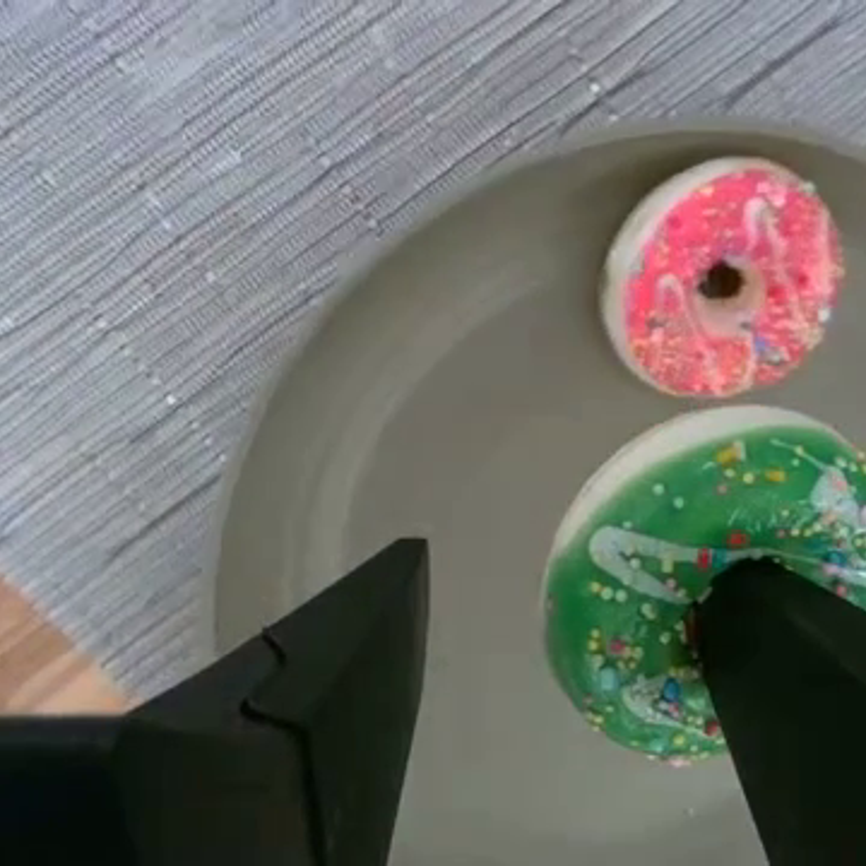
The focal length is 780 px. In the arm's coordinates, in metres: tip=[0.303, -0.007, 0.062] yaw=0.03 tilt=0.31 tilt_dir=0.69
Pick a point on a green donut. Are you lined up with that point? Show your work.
Green donut: pixel (804, 518)
Where the gripper would land: (568, 575)
Gap right in the picture: about 0.024 m
Gap up in the picture: about 0.011 m
Picture right, in the arm's axes = (cos(yaw), sin(yaw)) = (cos(0.03), sin(0.03)) = (1.000, 0.030)
Picture up, in the arm's axes = (-sin(yaw), cos(yaw)) = (-0.030, 1.000)
Move = gap right * picture right + gap up * picture up = 0.024 * (1.000, 0.030) + 0.011 * (-0.030, 1.000) = (0.024, 0.012) m
New position = tip + move = (0.303, -0.007) + (0.024, 0.012) = (0.327, 0.005) m
Distance to move = sqrt(0.024^2 + 0.012^2) = 0.027 m
Lined up (within 0.02 m)? 0.027 >= 0.02, so no
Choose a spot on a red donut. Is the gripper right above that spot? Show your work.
Red donut: pixel (727, 280)
Where the gripper would land: (568, 575)
Gap right in the picture: about 0.048 m
Gap up in the picture: about 0.043 m
Picture right, in the arm's axes = (cos(yaw), sin(yaw)) = (cos(0.03), sin(0.03)) = (1.000, 0.030)
Picture up, in the arm's axes = (-sin(yaw), cos(yaw)) = (-0.030, 1.000)
Move = gap right * picture right + gap up * picture up = 0.048 * (1.000, 0.030) + 0.043 * (-0.030, 1.000) = (0.047, 0.044) m
New position = tip + move = (0.303, -0.007) + (0.047, 0.044) = (0.350, 0.037) m
Distance to move = sqrt(0.047^2 + 0.044^2) = 0.064 m
Lined up (within 0.02 m)? 0.064 >= 0.02, so no
